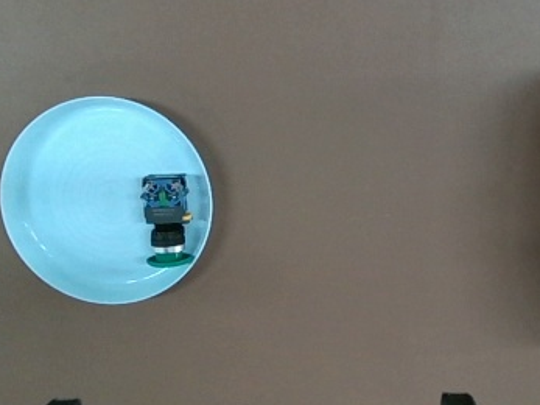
Is the surface at (x=327, y=39) less than 0.4 meters from the camera? Reply YES or NO.
NO
Find the distance between the surface at (x=296, y=167) and the camera. (Unit: meters)
0.527 meters
Depth estimate for the surface at (x=128, y=253), please. (Unit: meters)
0.552 meters
Estimate how far from the lens the surface at (x=101, y=114) is. (Unit: meters)
0.525 meters
How far are the surface at (x=327, y=39) and the surface at (x=296, y=167) from each other, in meters?
0.112 meters
Measure the surface at (x=185, y=321) to the surface at (x=101, y=114), straight line. (Unit: meters)
0.201 meters
Is the surface at (x=296, y=170) out past 1 meter from the camera? Reply YES or NO.
NO
How far is the surface at (x=296, y=170) away from the surface at (x=352, y=223), in meters?
0.069 meters
